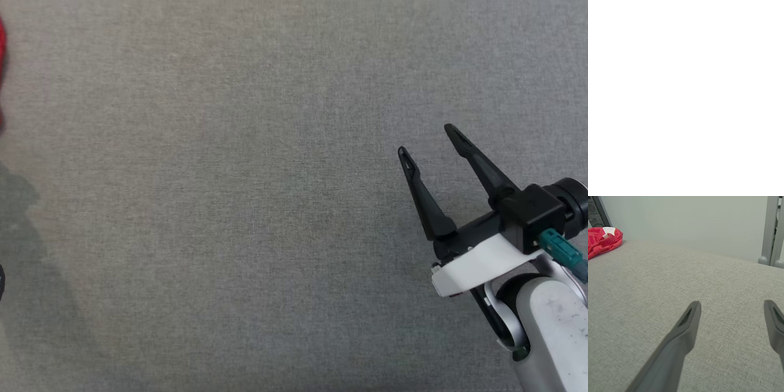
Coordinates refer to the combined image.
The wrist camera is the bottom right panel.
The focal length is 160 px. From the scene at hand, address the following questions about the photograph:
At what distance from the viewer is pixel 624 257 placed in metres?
0.437

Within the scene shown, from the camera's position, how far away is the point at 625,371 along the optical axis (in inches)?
7.42

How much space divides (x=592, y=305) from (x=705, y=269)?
0.201 metres

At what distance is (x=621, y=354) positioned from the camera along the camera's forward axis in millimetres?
207

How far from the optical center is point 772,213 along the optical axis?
1.618ft

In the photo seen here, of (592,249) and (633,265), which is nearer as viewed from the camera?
(633,265)

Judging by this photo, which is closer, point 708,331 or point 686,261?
point 708,331

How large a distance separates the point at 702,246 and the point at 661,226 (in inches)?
9.83

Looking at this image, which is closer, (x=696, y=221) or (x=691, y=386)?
(x=691, y=386)

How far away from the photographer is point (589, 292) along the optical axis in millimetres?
328

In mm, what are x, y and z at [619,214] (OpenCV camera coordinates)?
(-377, -463, 1027)

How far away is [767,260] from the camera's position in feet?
1.961

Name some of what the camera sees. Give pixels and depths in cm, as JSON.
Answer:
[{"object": "grey metal post", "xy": [771, 222], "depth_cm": 51.1}]

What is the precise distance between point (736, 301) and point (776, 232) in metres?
0.445

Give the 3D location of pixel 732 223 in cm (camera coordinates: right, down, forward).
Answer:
(18.0, -28.1, 60.6)

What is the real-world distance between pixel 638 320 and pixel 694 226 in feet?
1.982

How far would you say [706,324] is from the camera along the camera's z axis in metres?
0.210

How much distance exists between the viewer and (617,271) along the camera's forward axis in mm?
374
